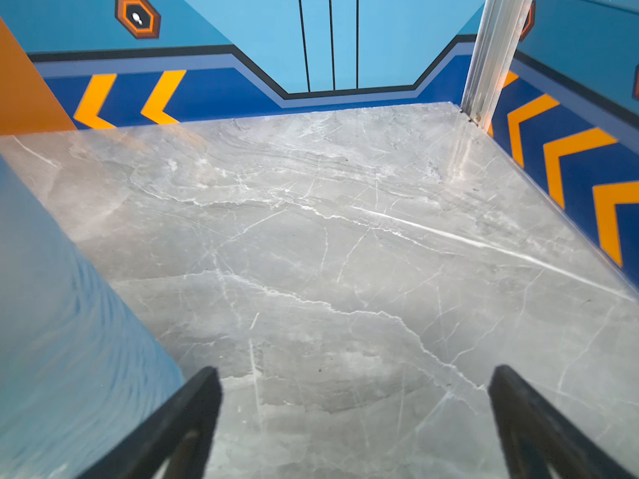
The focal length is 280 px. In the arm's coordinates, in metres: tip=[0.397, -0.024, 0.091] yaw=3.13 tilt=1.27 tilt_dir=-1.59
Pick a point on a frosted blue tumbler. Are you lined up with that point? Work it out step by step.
Frosted blue tumbler: pixel (71, 372)
Where the gripper would land if lowered straight down: (356, 437)
Gap right in the picture: about -0.089 m
Gap up in the picture: about 0.001 m
Picture right, in the arm's axes = (cos(yaw), sin(yaw)) = (cos(3.13), sin(3.13)) = (-1.000, 0.012)
Picture up, in the arm's axes = (-sin(yaw), cos(yaw)) = (-0.012, -1.000)
Move = gap right * picture right + gap up * picture up = -0.089 * (-1.000, 0.012) + 0.001 * (-0.012, -1.000) = (0.089, -0.002) m
New position = tip + move = (0.397, -0.024) + (0.089, -0.002) = (0.486, -0.026) m
Distance to move = sqrt(0.089^2 + (-0.002)^2) = 0.089 m
Lined up (within 0.02 m)? 0.089 >= 0.02, so no
